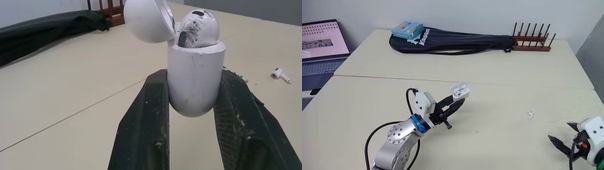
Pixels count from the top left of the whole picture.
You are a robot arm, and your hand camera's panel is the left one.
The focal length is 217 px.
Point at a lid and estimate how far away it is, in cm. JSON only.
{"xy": [146, 12], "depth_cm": 6.9}
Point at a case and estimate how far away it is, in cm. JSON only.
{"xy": [195, 76], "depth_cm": 7.3}
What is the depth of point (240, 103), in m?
0.07
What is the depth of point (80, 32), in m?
0.48
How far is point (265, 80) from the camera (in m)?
0.31
